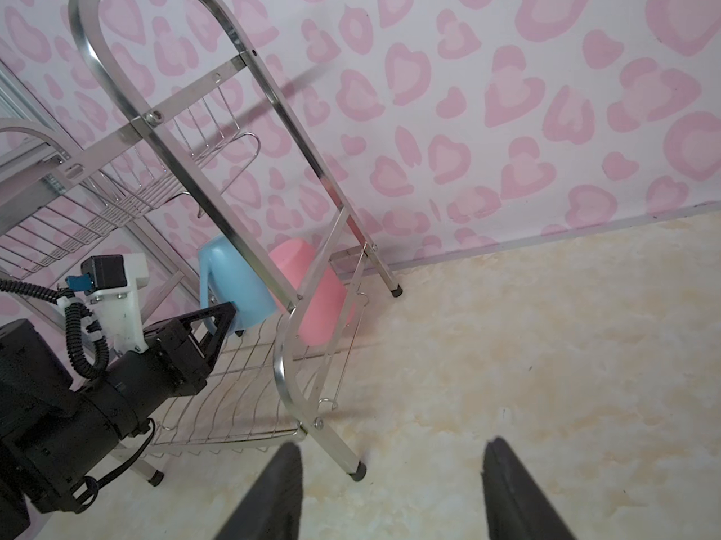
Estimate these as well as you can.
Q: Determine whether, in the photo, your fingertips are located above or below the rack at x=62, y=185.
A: The fingertips appear below the rack at x=62, y=185 in the photo.
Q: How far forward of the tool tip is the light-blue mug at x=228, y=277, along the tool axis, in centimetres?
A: Along the gripper's pointing direction, the light-blue mug at x=228, y=277 lies ahead of the fingertips by 32.1 centimetres.
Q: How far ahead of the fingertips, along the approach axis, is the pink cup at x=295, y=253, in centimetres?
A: The forward distance from the fingertips along the tool axis to the pink cup at x=295, y=253 is 31.6 centimetres.
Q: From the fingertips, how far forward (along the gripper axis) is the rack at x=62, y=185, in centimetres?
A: Along the tool axis, the rack at x=62, y=185 sits beyond the tool tip by 14.6 centimetres.
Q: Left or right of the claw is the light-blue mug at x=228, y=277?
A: In the photo, the light-blue mug at x=228, y=277 is found to the left of the gripper.
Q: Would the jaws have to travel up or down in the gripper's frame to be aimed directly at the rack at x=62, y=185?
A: In the gripper's frame, the vertical direction toward the rack at x=62, y=185 is up.
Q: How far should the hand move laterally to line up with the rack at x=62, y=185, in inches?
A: The left/right displacement of the rack at x=62, y=185 relative to the tool tip is 7.2 inches left.
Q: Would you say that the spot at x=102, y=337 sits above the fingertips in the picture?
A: Yes.
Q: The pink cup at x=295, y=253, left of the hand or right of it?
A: To center on the pink cup at x=295, y=253, the arm must translate left.
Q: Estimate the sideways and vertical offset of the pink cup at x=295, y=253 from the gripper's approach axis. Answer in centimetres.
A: The alignment correction needed for the pink cup at x=295, y=253 in the gripper's frame is 9.9 centimetres left and 10.9 centimetres down.
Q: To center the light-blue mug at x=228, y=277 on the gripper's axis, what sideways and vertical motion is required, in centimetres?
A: In the tool frame, pointing the fingers straight at the light-blue mug at x=228, y=277 calls for a shift of 18.3 centimetres left and 14.1 centimetres down.
